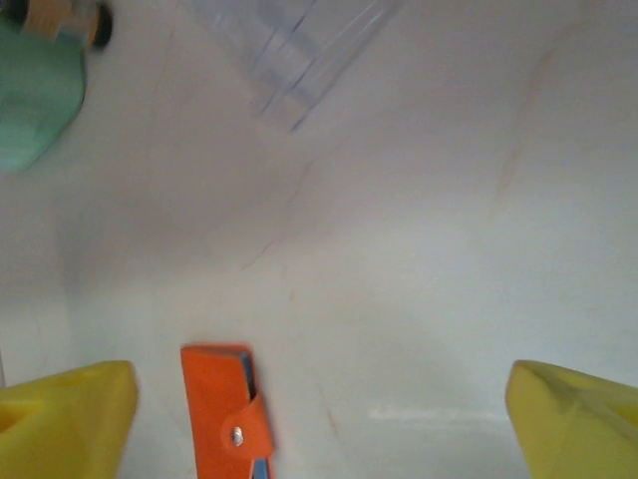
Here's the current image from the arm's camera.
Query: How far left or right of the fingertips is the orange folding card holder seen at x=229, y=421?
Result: It comes to 2.4 in to the left.
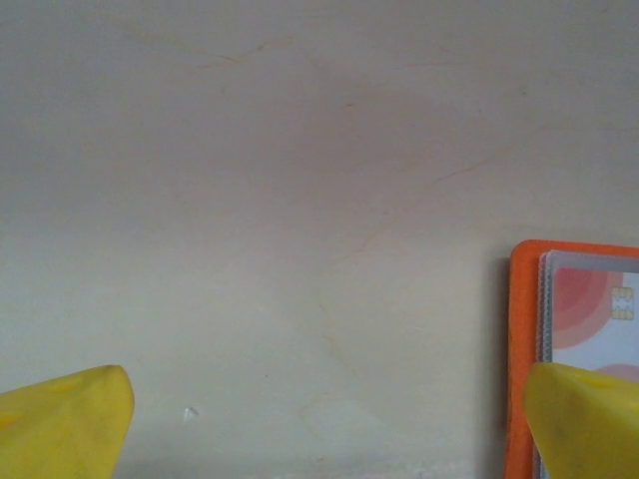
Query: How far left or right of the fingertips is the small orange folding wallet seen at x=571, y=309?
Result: It comes to 3.6 in to the right.
